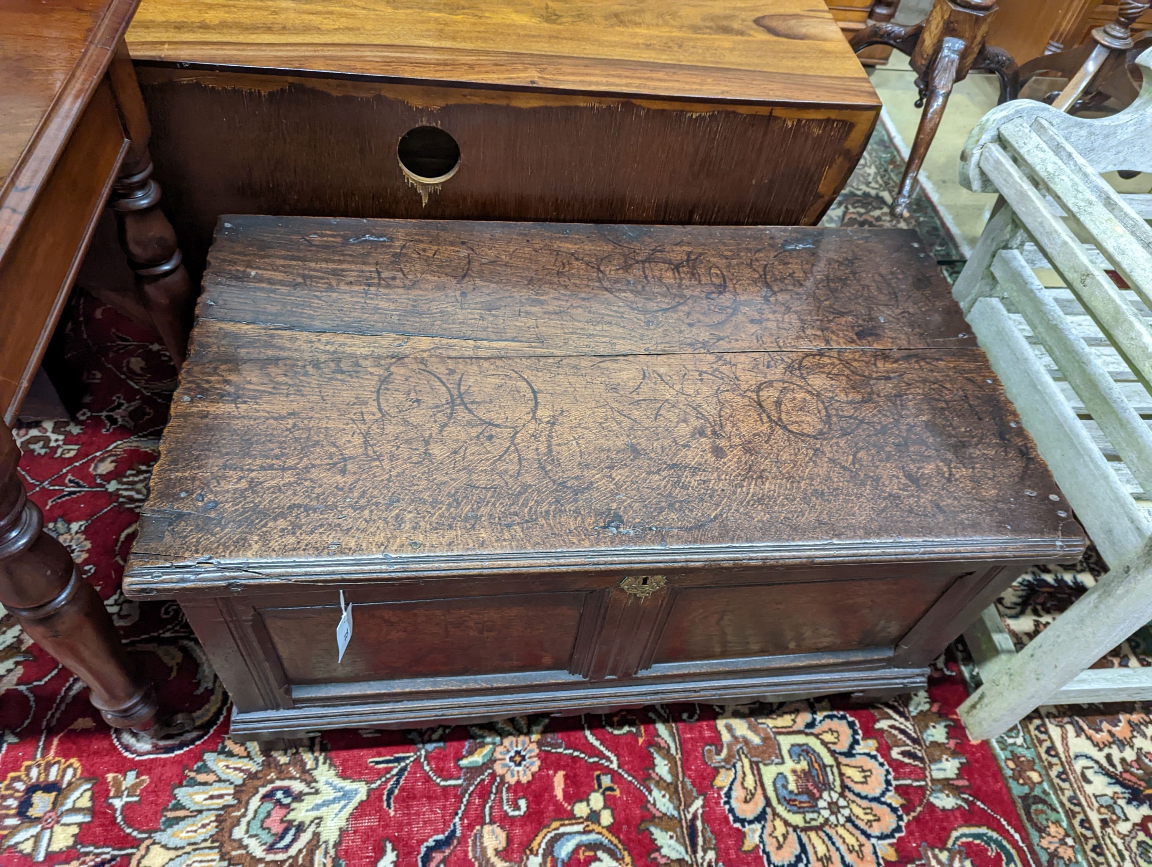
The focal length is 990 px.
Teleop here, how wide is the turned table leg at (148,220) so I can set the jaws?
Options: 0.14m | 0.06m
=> 0.06m
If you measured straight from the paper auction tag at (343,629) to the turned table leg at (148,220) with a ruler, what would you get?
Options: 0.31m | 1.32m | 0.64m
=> 0.64m
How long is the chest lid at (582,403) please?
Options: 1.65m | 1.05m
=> 1.05m
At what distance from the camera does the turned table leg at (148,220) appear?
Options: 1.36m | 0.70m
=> 1.36m
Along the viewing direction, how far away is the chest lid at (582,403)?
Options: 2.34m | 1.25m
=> 1.25m
